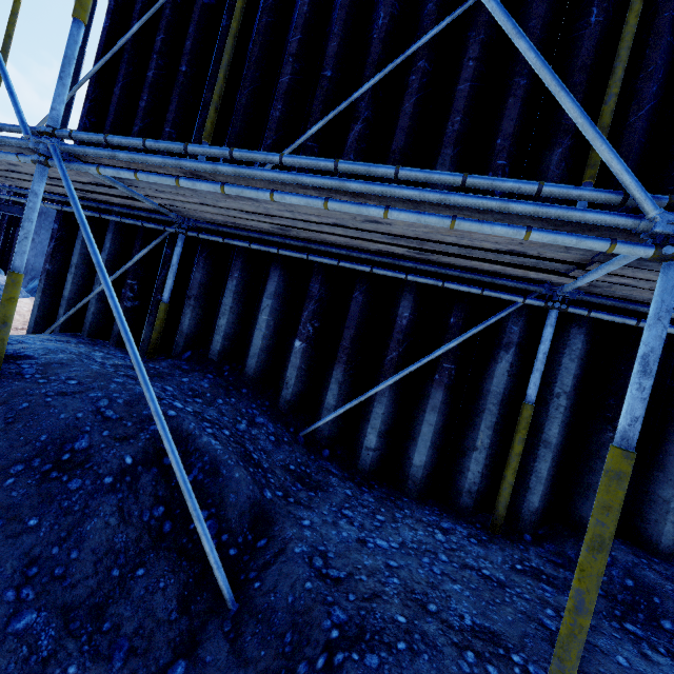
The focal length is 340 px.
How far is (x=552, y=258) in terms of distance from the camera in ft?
7.78

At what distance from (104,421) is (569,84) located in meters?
4.88

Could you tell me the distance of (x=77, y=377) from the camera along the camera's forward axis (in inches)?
111

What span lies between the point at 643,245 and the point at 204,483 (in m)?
2.85

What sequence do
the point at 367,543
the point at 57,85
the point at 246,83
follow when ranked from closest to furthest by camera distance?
the point at 367,543, the point at 57,85, the point at 246,83

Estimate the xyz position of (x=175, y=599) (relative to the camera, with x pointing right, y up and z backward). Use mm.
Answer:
(-885, -1438, -1845)

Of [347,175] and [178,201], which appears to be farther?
[347,175]

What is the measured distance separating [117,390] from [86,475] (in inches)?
32.2

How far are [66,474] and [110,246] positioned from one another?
340cm

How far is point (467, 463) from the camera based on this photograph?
3154 millimetres

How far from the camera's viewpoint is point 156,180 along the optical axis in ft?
7.38

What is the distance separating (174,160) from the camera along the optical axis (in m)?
2.20

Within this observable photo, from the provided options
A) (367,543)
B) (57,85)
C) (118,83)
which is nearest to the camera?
(367,543)

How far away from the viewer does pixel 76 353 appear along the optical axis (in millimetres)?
3318

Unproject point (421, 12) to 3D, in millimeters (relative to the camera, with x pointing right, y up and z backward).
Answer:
(898, 3442, -3570)

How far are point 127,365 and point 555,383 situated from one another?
419 cm

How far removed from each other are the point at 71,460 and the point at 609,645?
135 inches

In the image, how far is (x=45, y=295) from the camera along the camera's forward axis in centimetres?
477

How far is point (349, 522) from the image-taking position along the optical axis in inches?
99.7

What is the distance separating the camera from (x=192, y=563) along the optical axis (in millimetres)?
2012

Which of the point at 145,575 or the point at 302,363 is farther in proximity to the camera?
the point at 302,363

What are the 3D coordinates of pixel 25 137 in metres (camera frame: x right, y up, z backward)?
(-2.35, 1.51, -2.54)
